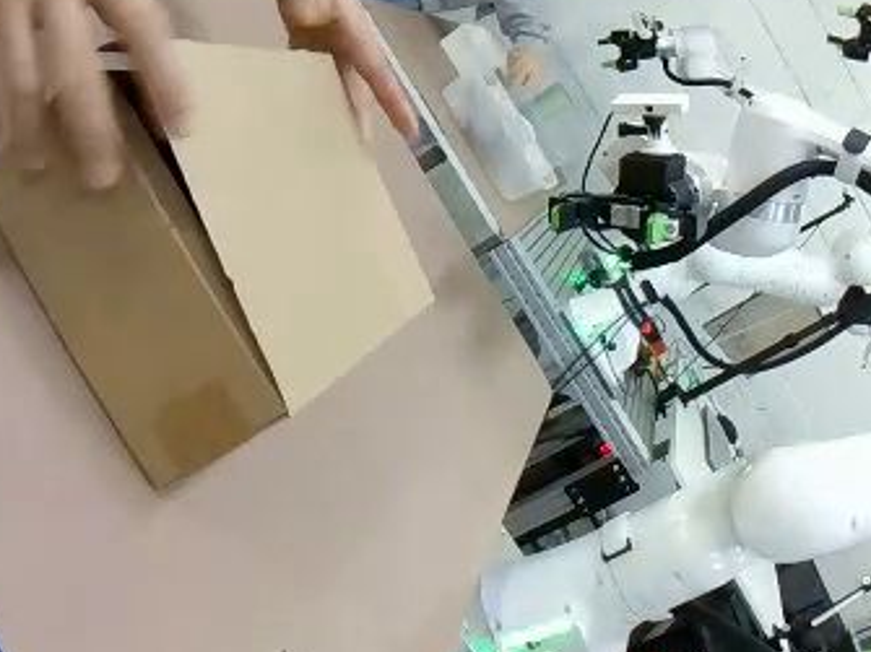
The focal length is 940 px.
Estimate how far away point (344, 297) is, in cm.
48.3
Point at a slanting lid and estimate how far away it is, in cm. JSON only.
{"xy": [297, 209], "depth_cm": 47.2}
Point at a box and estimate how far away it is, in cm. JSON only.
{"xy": [217, 287], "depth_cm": 39.1}
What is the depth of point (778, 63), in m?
3.17
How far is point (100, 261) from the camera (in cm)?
39.0
